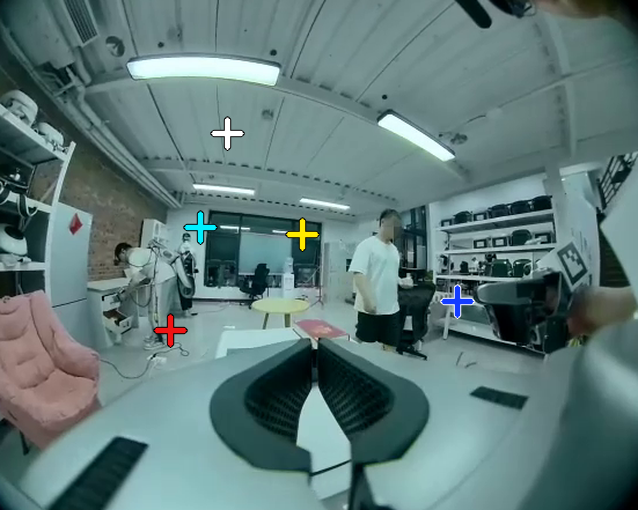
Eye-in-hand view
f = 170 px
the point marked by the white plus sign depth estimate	2.0 m
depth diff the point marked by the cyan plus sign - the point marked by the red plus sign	2.1 m
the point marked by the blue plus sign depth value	2.4 m
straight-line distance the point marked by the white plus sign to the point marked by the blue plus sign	4.4 m
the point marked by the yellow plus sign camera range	5.4 m
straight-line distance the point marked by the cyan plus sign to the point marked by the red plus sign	3.1 m
